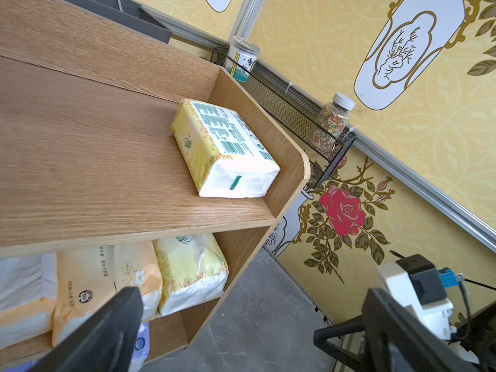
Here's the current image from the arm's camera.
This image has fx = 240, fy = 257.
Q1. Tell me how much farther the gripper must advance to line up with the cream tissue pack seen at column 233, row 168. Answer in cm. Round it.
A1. 16

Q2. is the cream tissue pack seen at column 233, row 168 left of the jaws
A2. Yep.

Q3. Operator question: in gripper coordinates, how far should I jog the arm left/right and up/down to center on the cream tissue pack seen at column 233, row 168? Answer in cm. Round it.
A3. left 2; down 3

